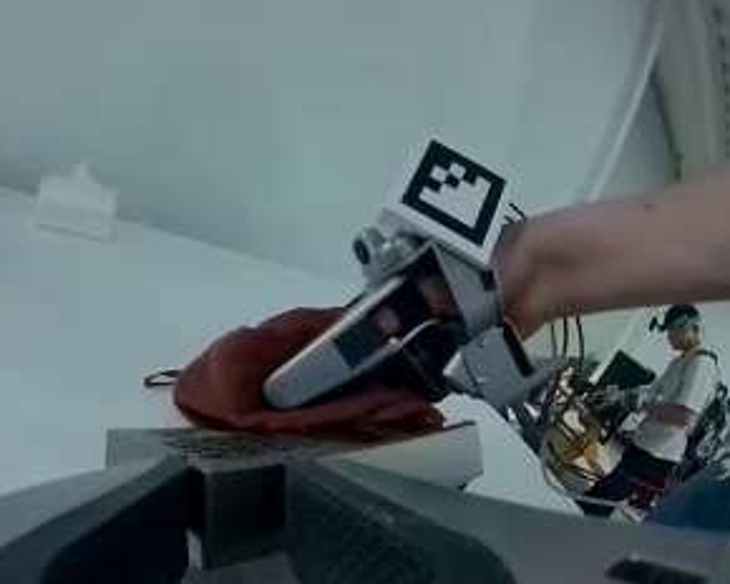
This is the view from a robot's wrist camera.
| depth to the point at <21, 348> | 19.3 cm |
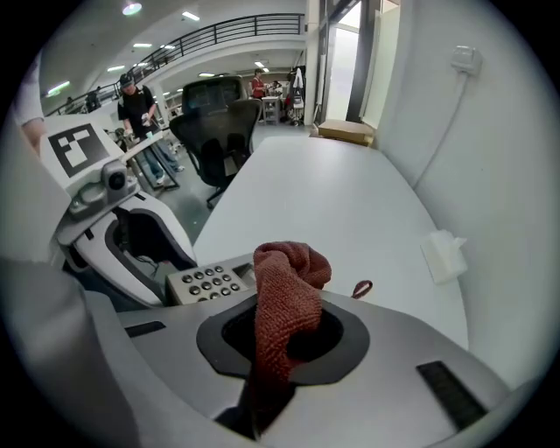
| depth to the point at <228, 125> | 63.2 cm |
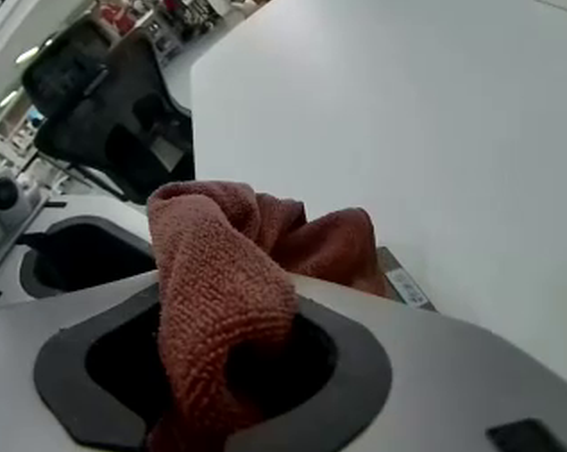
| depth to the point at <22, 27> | 232.3 cm |
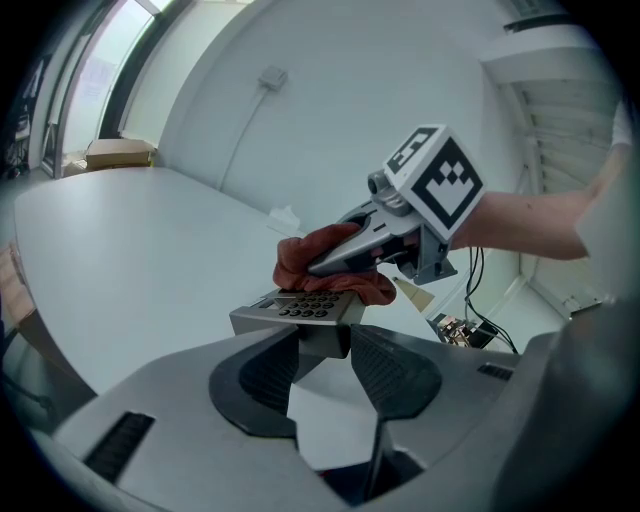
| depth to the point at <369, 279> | 15.9 cm |
